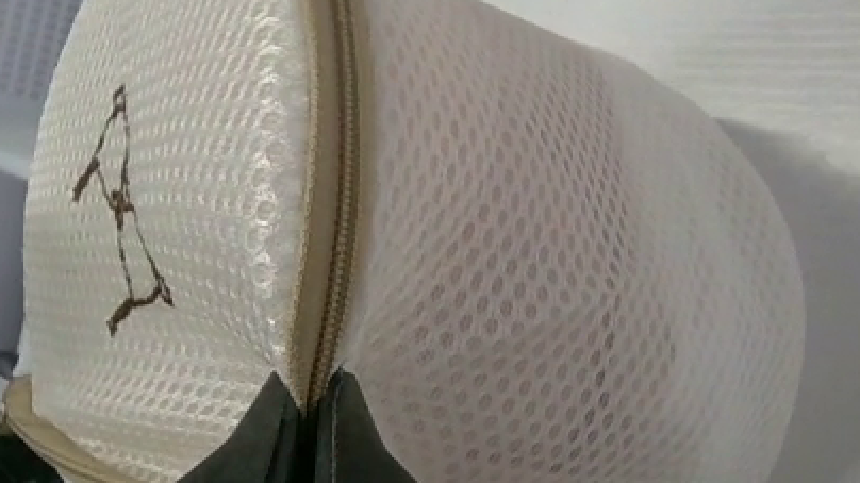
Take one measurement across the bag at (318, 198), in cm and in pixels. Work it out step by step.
Actual size ≈ 20.7 cm
Endpoints: (33, 171), (790, 244)
Size in pixels = √((790 − 33)² + (244 − 171)²) = 761 px
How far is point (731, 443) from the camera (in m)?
0.20
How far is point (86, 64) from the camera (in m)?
0.21
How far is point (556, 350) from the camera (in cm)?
15.9
